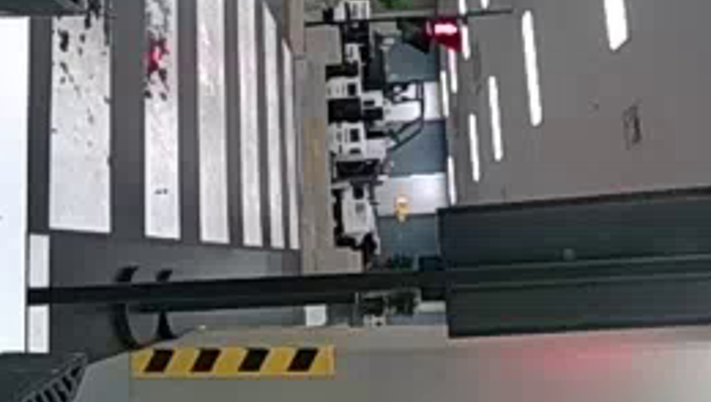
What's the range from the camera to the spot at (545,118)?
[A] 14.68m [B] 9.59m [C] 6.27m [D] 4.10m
C
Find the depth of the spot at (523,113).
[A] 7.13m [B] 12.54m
A
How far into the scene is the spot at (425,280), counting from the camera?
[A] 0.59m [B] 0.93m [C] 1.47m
C
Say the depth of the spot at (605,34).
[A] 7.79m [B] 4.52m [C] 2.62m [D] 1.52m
B
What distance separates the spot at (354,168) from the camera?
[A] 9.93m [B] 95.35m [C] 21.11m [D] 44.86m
A
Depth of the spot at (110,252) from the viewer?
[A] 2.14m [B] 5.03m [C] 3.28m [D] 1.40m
A
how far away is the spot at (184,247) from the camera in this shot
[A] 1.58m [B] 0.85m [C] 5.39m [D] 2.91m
D
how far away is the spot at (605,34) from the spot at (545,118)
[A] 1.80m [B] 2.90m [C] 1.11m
A
